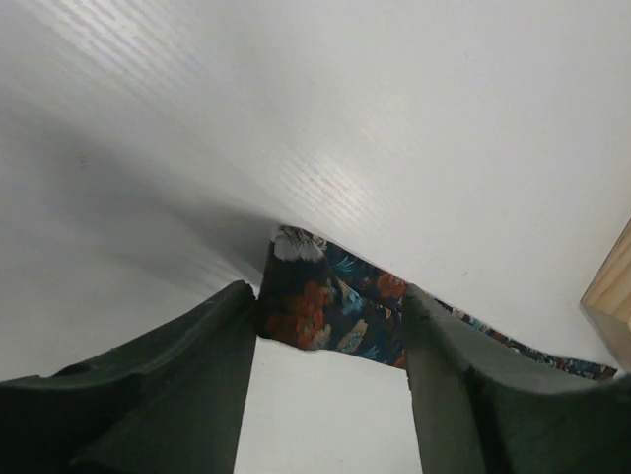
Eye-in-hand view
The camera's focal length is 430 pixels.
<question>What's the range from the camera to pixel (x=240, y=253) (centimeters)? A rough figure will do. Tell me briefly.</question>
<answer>Relative to the camera, pixel (x=240, y=253) sits at a depth of 19 centimetres.</answer>
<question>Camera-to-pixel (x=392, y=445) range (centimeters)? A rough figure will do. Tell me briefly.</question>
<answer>Seen from the camera, pixel (x=392, y=445) lies at a depth of 33 centimetres.</answer>
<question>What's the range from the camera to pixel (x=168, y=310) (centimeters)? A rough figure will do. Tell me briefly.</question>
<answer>Along the camera's viewing axis, pixel (x=168, y=310) is 18 centimetres out.</answer>
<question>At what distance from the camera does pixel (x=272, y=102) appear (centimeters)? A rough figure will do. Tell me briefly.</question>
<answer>The range from the camera to pixel (x=272, y=102) is 17 centimetres.</answer>
